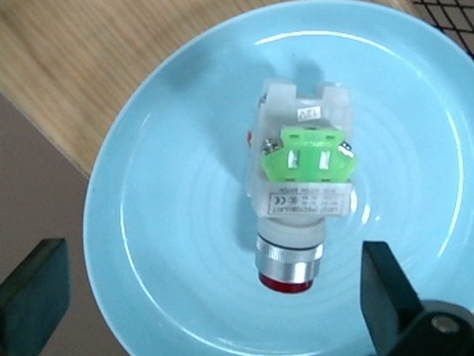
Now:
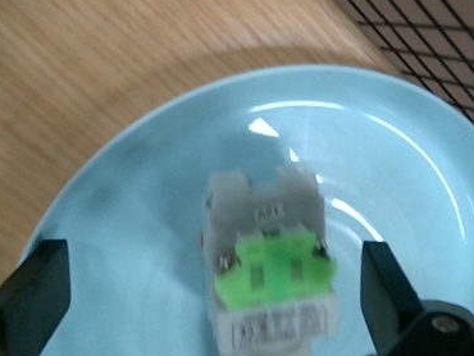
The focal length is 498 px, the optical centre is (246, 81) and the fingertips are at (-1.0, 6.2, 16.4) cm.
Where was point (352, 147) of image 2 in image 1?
[380, 79]
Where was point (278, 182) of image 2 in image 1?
[319, 91]
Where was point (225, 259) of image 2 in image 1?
[270, 143]
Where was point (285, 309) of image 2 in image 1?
[311, 189]
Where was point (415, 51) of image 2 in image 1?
[442, 3]
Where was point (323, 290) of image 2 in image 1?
[343, 179]
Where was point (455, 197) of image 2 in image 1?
[458, 136]
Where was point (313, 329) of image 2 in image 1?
[331, 209]
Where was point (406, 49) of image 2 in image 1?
[435, 1]
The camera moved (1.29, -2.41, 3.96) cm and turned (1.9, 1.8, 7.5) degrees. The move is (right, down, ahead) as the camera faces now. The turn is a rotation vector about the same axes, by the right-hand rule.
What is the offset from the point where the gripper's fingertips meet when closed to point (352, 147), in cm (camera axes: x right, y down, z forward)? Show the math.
In image 1: (380, 79)
Lens distortion: small
With the camera's turn undone = (380, 79) rotated by (-1.9, -1.8, -7.5) degrees = (363, 79)
Disparity in y = 79 - 147 = -68 px
Pixels from centre = 79 - 81 = -2 px
Depth = (focal length * move down - pixels from centre * move ahead) / disparity = (498 * (-2.41) - (-2) * 3.96) / (-68) = (-1200.18 - (-7.92)) / (-68) = -1192.26 / (-68) = 17.5 cm
Right of the camera = (x - centre x) * depth / focal length = (352 - 246) * 17.5 / 498 = 3.7 cm
Down from the camera = (y - centre y) * depth / focal length = (147 - 81) * 17.5 / 498 = 2.3 cm
Offset = (right, down, depth) - fingertips = (3.7, 2.3, 17.5) - (-1.0, 6.2, 16.4) = (4.7, -3.9, 1.1) cm
Is that point where the fingertips would close? no
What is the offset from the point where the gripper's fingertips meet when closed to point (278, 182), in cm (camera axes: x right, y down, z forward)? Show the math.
In image 1: (319, 91)
Lens distortion: small
With the camera's turn undone = (319, 91) rotated by (-1.9, -1.8, -7.5) degrees = (305, 99)
Disparity in y = 99 - 182 = -83 px
Pixels from centre = 99 - 81 = 18 px
Depth = (focal length * move down - pixels from centre * move ahead) / disparity = (498 * (-2.41) - 18 * 3.96) / (-83) = (-1200.18 - 71.28) / (-83) = -1271.46 / (-83) = 15.3 cm
Right of the camera = (x - centre x) * depth / focal length = (278 - 246) * 15.3 / 498 = 1.0 cm
Down from the camera = (y - centre y) * depth / focal length = (182 - 81) * 15.3 / 498 = 3.1 cm
Offset = (right, down, depth) - fingertips = (1.0, 3.1, 15.3) - (-1.0, 6.2, 16.4) = (2.0, -3.1, -1.1) cm
Is that point where the fingertips would close? no
